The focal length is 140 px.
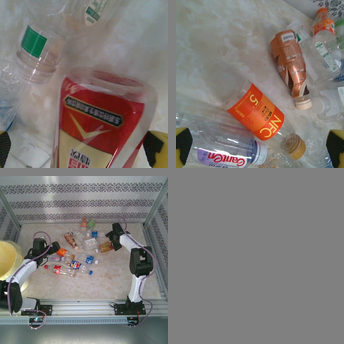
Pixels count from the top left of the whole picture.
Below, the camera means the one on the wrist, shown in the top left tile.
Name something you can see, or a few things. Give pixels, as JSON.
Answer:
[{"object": "red-labelled clear plastic bottle", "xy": [104, 119]}]

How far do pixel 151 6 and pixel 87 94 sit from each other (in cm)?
9.7

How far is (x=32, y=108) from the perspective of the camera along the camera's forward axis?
190 mm

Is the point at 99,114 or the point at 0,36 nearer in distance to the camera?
the point at 99,114

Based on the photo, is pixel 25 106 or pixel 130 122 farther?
pixel 25 106

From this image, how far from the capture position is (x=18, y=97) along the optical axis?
16.3cm

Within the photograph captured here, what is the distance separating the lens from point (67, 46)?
15.4cm

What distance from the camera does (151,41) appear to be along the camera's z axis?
0.401 feet

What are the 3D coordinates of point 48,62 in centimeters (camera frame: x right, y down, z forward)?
(-3.2, -2.0, 12.3)

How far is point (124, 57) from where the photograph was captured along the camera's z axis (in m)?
0.133

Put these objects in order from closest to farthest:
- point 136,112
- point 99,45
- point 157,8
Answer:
point 136,112, point 157,8, point 99,45

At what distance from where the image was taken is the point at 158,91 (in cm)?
12.7

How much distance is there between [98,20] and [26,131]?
0.598 ft

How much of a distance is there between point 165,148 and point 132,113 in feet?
0.084

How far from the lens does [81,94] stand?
0.084 metres

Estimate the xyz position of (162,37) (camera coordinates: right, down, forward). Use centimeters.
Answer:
(6.6, -3.9, 11.9)

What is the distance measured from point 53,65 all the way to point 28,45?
29 millimetres

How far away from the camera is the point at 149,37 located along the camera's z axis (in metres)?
0.123
